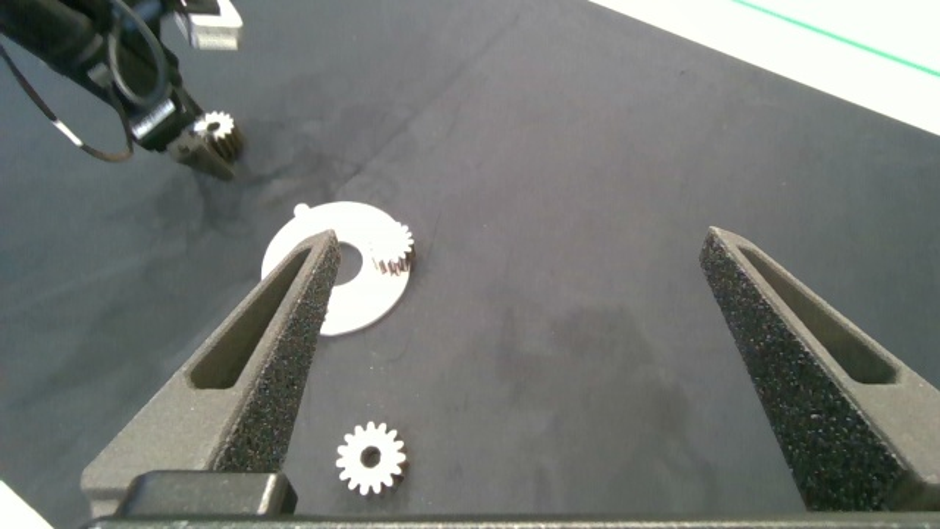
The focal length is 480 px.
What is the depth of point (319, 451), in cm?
37.8
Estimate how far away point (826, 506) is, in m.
0.079
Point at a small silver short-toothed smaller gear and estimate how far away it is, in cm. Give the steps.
Position in the image: (370, 462)
Opposite edges: (370, 422), (370, 492)
Size in the image = 492 - 422 = 70 px
Actual size ~ 5.0 cm
Depth = focal length * actual size / size in the image = 480 * 5.0 / 70 = 34.3 cm
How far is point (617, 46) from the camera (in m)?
0.616
